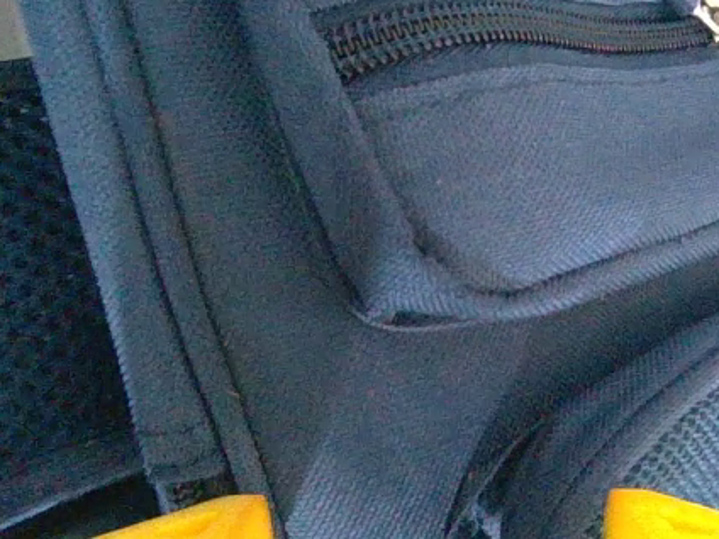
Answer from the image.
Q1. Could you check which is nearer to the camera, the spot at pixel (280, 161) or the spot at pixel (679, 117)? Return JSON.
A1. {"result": "spot at pixel (280, 161)"}

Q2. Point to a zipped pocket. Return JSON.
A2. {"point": [570, 168]}

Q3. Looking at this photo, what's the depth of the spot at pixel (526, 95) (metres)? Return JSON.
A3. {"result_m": 0.100}

